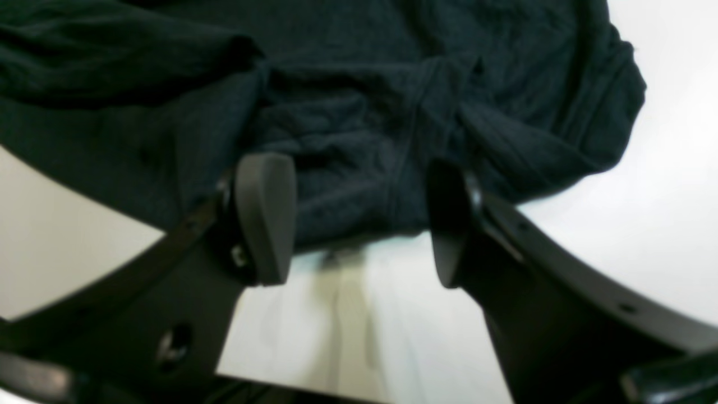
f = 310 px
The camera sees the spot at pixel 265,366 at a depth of 148 millimeters.
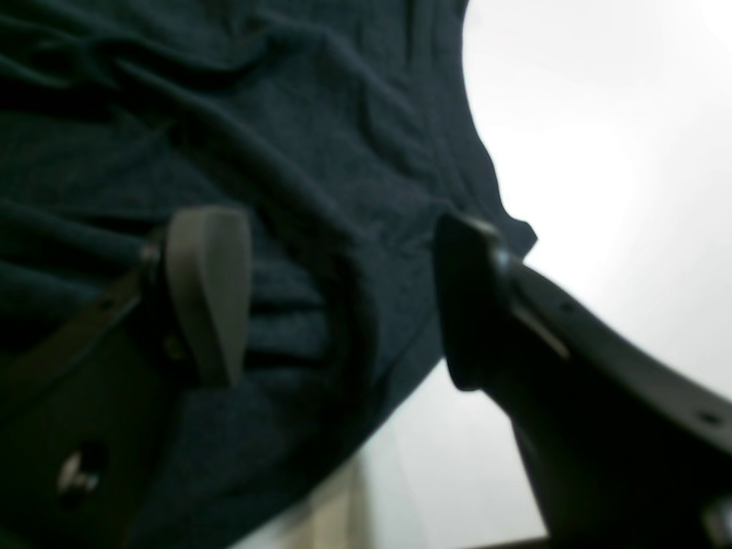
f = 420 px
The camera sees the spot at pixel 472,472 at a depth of 148 millimeters.
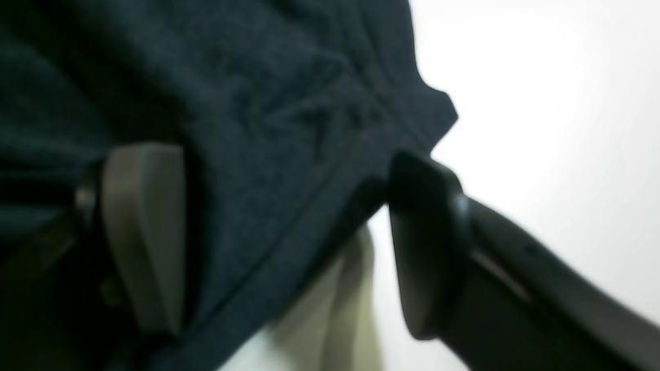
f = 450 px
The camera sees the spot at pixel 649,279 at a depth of 142 millimeters.
